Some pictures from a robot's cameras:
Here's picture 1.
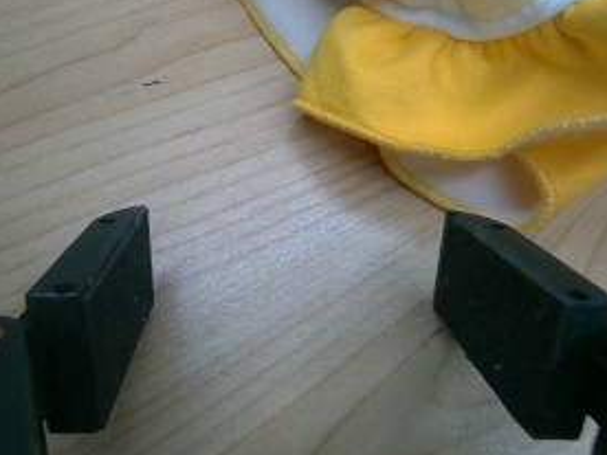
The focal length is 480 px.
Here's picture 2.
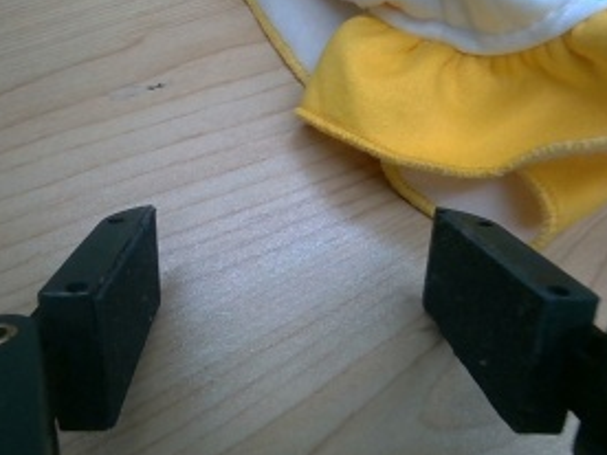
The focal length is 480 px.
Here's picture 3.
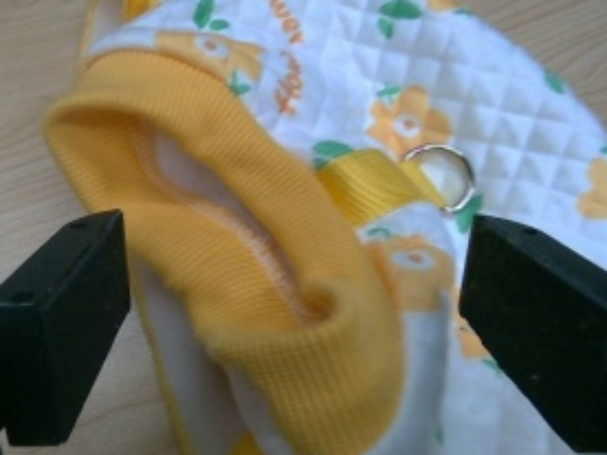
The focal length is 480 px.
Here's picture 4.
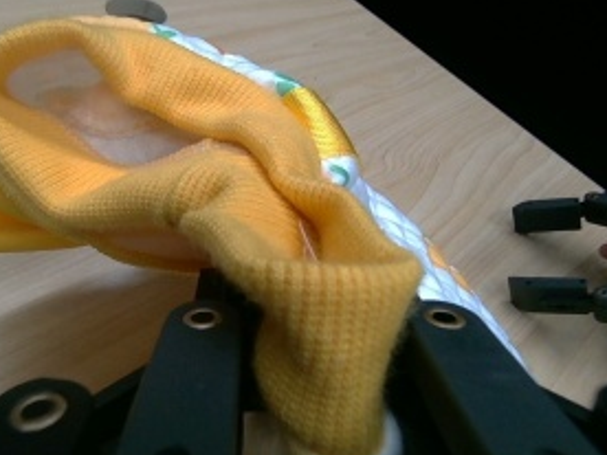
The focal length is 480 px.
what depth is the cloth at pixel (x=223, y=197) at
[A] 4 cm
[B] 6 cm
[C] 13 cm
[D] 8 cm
D
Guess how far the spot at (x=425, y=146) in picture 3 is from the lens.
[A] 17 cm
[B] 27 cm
A
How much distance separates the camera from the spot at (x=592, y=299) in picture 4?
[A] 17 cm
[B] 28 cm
B
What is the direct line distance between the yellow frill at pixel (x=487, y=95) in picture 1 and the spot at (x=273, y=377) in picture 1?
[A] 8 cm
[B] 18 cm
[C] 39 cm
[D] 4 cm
A
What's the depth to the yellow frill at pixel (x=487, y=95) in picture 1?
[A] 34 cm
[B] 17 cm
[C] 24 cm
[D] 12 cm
D
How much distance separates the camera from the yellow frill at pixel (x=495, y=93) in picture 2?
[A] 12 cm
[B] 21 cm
A
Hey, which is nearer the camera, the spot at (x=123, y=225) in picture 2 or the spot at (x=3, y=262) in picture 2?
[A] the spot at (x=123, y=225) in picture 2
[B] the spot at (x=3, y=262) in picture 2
A
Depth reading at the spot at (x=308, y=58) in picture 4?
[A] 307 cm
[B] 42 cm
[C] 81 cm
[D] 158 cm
B
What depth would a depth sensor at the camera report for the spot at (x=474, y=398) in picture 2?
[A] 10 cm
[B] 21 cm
A
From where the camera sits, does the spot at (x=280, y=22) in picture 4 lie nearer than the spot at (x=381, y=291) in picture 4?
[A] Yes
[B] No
B
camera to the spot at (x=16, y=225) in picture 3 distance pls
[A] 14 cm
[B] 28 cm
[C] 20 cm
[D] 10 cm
A
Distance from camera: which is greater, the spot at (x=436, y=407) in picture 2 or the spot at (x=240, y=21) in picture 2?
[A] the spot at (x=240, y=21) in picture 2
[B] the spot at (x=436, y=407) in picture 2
A
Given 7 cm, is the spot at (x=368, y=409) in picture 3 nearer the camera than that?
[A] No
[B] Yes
A
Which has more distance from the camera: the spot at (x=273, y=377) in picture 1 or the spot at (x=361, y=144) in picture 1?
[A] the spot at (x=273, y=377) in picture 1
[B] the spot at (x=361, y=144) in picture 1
B
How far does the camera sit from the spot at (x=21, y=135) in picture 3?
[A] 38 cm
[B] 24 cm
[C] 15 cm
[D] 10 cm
C
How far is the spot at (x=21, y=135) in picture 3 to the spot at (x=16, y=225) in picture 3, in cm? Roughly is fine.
4 cm.
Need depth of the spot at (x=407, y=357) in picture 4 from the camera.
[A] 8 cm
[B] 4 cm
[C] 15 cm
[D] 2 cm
A
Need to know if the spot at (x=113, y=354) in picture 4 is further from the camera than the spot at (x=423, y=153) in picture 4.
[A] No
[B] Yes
A
